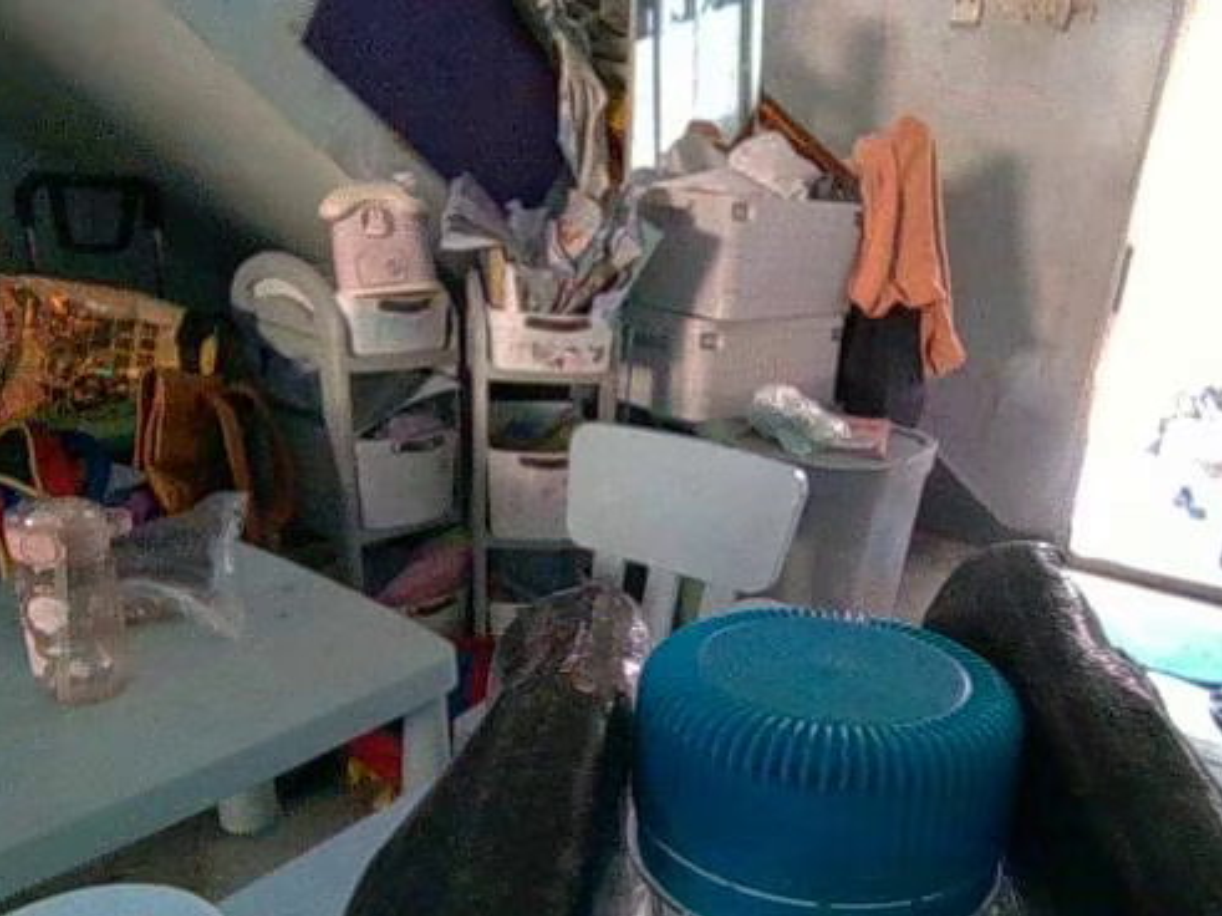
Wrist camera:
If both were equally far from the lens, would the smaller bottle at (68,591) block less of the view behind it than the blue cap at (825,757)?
no
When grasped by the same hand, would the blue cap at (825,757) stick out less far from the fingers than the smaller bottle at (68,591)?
yes
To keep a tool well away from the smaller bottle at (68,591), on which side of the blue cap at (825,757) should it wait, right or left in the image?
right
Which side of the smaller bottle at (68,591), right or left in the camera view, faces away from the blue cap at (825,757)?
left
